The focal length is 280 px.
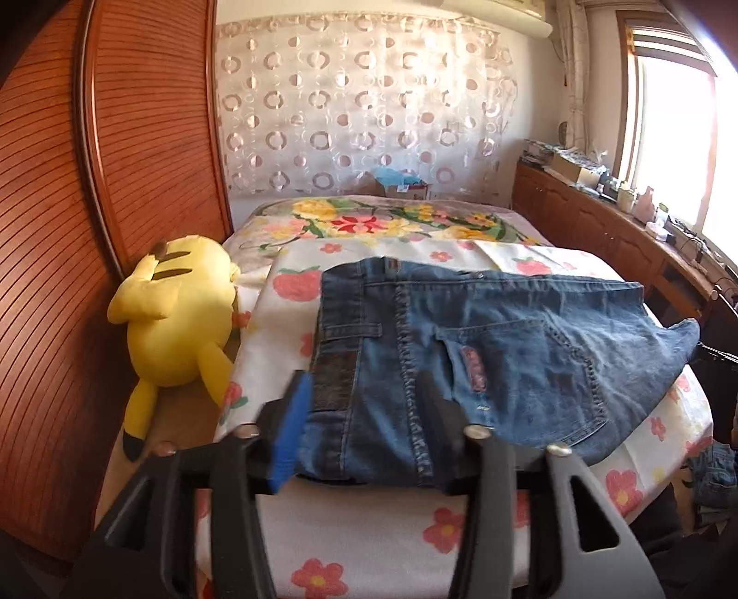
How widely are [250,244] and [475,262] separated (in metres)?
0.775

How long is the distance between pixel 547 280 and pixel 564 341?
0.091 m

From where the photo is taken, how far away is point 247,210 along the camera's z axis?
2014mm

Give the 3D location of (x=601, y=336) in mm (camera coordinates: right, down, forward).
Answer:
(285, 34, 249)

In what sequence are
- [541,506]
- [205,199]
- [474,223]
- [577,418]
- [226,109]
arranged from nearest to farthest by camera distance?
[541,506], [577,418], [205,199], [474,223], [226,109]

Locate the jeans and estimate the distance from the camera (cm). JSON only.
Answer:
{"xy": [485, 350], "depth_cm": 24.7}

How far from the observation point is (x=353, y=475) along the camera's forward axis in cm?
16.0

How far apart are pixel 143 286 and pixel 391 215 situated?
1.103 meters

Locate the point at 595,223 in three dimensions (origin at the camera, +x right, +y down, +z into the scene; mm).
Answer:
(1376, -502, 1206)

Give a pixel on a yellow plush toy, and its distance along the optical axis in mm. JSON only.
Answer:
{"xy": [178, 318], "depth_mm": 392}

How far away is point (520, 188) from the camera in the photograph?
1.912 m

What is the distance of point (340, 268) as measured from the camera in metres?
0.297

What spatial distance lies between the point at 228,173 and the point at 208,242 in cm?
162.3

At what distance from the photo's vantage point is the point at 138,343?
1.205 ft

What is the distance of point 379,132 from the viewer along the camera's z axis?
1.755 m

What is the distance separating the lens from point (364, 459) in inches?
6.60

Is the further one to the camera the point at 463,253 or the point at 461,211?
the point at 461,211

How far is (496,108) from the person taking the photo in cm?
157.0

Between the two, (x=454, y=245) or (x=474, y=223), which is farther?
(x=474, y=223)
